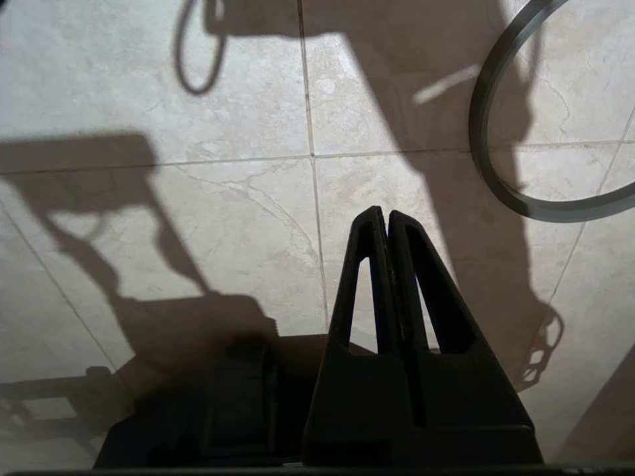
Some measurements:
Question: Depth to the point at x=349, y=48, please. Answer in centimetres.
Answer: approx. 32.8 centimetres

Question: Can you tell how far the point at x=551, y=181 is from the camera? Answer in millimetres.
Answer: approx. 411 millimetres

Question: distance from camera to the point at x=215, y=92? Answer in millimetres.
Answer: approx. 353 millimetres

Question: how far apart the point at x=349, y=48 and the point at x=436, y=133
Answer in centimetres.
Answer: approx. 10.9 centimetres

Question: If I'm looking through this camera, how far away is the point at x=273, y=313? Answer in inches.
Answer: approx. 21.3 inches

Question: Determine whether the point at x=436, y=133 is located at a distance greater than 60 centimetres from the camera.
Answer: no

